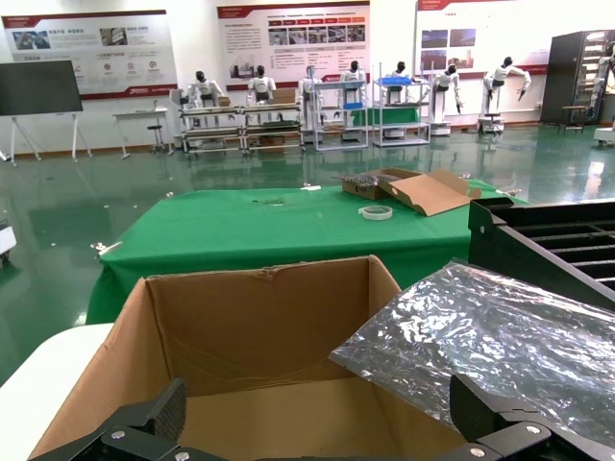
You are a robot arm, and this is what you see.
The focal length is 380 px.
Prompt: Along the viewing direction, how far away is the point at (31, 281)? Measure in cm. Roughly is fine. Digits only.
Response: 253

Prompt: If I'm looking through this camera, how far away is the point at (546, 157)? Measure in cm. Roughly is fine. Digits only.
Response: 475

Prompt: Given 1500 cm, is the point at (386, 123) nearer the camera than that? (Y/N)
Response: Y

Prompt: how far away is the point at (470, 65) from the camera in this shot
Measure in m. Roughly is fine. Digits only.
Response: 6.89

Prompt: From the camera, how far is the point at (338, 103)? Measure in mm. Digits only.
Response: 6581

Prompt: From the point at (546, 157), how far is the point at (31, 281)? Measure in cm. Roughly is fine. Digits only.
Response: 555

